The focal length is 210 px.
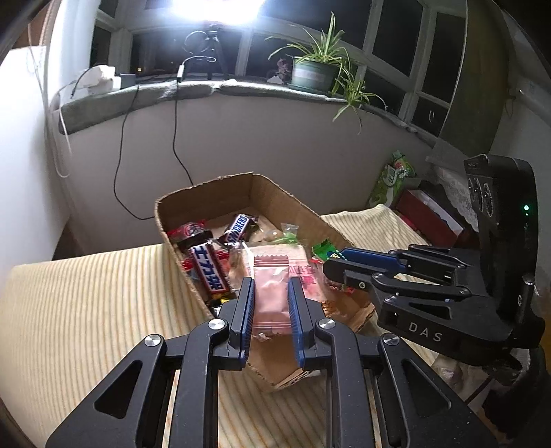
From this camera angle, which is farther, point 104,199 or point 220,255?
point 104,199

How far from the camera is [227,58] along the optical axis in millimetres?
912

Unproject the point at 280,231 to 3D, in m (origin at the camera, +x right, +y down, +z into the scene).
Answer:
(0.013, 0.003, 0.307)

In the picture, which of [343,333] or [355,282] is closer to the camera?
[343,333]

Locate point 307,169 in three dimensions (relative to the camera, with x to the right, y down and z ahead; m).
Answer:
(0.120, -0.200, 0.680)

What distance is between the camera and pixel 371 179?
0.840 meters

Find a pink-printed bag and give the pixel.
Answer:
(303, 272)

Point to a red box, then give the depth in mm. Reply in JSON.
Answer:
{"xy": [427, 217], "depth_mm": 697}

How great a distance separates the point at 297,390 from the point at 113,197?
0.595m

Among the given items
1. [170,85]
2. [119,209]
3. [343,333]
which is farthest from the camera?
[119,209]

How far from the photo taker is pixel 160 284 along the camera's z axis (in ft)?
0.744

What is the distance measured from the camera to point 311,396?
0.159 m

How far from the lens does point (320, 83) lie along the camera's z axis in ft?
1.738

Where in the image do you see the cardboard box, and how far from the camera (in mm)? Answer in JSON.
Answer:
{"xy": [220, 193], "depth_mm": 315}

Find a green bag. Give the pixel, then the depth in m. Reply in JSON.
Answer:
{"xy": [393, 179], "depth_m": 0.777}

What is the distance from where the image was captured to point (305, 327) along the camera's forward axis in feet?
0.256

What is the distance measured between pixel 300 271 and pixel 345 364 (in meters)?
0.168

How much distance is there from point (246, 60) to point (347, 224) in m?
1.146

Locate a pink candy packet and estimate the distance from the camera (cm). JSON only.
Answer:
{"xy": [272, 293], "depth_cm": 11.5}

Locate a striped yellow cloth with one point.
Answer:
(86,303)

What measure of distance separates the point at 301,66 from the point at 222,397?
75.9 cm

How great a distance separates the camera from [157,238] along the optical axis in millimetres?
599

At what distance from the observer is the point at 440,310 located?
0.256 feet
